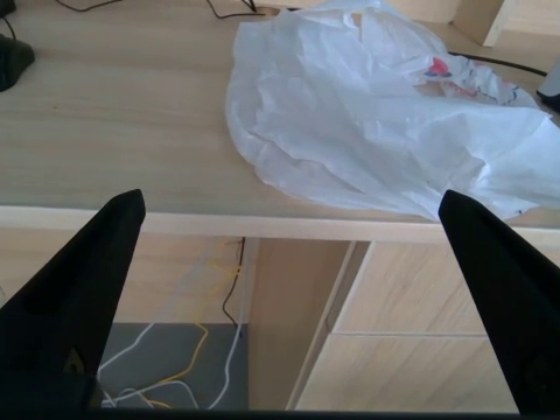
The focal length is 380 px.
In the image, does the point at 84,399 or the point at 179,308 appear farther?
the point at 179,308

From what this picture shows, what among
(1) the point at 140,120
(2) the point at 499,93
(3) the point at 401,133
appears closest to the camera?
(3) the point at 401,133

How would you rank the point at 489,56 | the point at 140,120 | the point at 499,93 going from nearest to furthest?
the point at 140,120
the point at 499,93
the point at 489,56

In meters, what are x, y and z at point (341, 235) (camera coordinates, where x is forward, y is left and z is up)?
(0.288, -0.046, -0.019)

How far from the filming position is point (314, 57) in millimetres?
368

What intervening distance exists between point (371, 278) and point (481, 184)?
0.426 feet

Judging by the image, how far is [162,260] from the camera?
102.5 centimetres

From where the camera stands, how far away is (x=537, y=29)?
65.2 centimetres

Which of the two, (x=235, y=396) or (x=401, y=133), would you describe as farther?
(x=235, y=396)

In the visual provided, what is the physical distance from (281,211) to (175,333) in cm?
103.8

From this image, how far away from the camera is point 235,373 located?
112.7 centimetres

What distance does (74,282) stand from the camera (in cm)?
8.4

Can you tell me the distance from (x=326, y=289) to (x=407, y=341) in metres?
0.112

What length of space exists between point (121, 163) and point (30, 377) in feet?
0.847

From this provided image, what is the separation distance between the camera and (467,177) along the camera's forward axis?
0.784ft

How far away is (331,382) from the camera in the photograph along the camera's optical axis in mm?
474

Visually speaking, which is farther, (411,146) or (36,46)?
(36,46)

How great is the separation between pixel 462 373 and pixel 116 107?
49.9 centimetres

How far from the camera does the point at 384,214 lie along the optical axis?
0.286 m

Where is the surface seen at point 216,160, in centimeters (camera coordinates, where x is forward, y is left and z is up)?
(31.5, 5.2, 4.1)

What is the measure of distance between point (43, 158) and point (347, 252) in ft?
0.862

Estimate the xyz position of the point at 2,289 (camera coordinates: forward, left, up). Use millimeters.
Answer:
(1043, 785, -227)

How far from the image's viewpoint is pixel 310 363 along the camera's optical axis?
0.455 m
